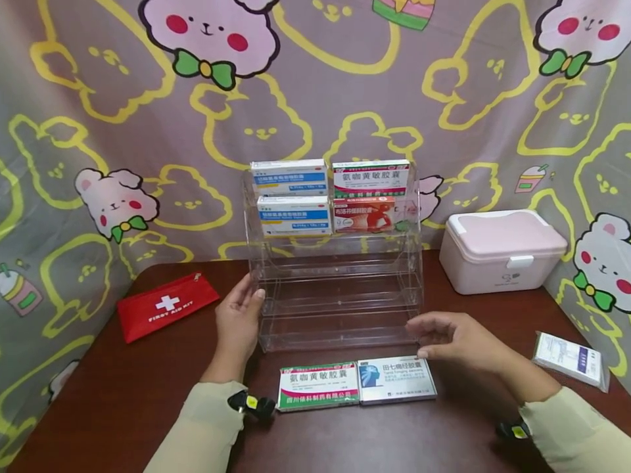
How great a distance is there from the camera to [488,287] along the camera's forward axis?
26.03 inches

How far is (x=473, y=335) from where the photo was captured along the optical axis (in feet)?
1.407

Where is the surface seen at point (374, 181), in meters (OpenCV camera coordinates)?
(0.107, -0.109, 0.546)

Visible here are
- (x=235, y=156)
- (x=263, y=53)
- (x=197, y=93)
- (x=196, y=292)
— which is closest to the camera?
(x=263, y=53)

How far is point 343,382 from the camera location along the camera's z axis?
0.541 metres

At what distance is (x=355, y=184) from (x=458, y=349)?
0.337 m

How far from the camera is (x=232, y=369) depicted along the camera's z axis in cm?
49.2

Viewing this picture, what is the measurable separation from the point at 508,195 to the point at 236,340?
0.689 metres

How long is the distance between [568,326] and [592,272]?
190mm

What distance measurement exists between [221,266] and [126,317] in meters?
0.262

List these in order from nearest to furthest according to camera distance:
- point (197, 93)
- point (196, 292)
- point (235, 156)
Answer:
point (197, 93)
point (235, 156)
point (196, 292)

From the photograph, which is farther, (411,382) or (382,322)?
(382,322)

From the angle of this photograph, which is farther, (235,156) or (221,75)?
(235,156)

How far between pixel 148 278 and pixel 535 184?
1026mm

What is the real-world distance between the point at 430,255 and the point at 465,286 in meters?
0.170

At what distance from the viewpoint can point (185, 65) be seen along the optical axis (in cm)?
51.4

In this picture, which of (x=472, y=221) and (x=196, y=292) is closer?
(x=472, y=221)

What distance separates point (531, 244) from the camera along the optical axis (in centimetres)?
60.4

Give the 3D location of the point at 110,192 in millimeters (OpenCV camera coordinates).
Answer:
(-437, -105, 710)

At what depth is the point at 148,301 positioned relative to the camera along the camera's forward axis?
0.747 meters

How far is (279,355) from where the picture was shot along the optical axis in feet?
1.996

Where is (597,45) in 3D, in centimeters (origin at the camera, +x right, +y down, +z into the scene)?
(48.7, -36.7, 49.3)

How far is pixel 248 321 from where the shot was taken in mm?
530
